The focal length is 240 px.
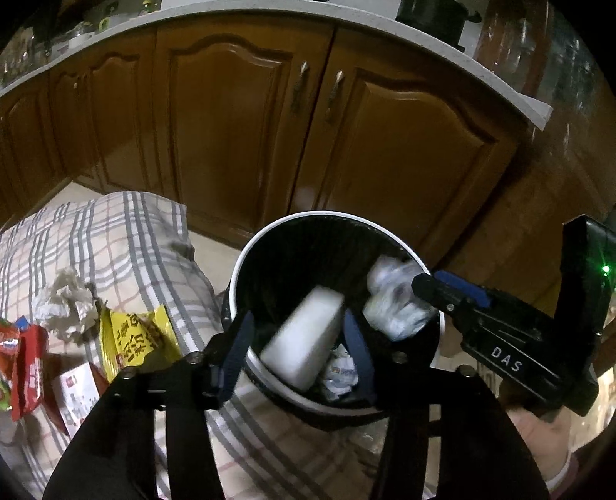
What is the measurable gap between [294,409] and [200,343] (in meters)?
0.08

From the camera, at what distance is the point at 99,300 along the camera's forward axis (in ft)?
0.50

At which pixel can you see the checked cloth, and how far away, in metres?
[135, 239], 0.201 metres

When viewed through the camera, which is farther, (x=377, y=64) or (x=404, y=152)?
(x=404, y=152)

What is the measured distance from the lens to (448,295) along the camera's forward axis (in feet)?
0.43

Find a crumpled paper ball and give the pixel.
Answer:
(66, 304)

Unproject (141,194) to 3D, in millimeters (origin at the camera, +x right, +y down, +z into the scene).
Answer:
(-212, -78, 267)

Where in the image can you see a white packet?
(77,392)

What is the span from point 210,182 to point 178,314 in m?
0.56

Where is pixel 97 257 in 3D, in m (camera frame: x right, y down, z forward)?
(-0.199, 0.006, 0.176)

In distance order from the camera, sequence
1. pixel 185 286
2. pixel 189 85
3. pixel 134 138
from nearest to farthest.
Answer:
pixel 185 286 < pixel 189 85 < pixel 134 138

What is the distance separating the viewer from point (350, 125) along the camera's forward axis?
1.400 ft

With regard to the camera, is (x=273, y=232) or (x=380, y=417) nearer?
(x=380, y=417)

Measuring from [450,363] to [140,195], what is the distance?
1022mm

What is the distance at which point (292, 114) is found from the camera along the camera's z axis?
1.439 feet

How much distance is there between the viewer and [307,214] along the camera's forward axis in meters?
0.24

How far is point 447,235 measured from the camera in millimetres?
529

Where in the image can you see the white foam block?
(304, 339)

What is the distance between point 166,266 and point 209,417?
0.443ft

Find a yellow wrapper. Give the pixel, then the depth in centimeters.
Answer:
(135,339), 10.7 centimeters

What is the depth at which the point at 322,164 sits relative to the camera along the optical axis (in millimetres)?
509

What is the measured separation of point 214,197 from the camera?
0.68 m
